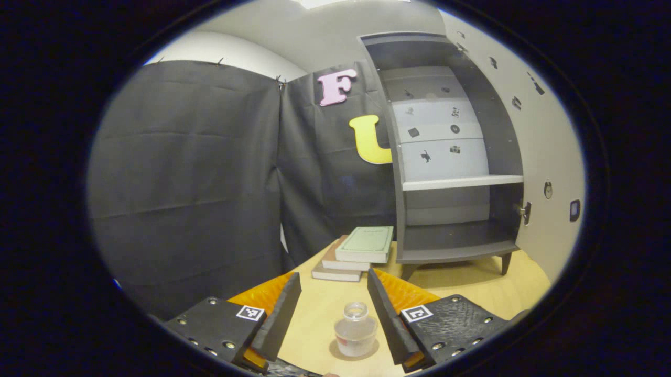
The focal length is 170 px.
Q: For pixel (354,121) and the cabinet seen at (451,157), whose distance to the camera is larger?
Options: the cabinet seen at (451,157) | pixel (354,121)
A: pixel (354,121)
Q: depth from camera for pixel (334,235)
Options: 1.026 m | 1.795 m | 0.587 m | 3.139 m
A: 1.026 m
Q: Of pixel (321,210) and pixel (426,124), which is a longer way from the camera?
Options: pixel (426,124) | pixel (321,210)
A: pixel (321,210)
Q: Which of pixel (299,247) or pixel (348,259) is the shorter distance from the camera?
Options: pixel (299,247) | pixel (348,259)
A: pixel (348,259)
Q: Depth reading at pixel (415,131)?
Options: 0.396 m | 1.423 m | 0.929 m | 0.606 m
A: 0.606 m
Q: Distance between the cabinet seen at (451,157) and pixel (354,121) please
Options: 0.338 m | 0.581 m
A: 0.581 m
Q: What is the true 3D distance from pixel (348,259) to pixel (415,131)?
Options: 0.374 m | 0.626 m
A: 0.626 m
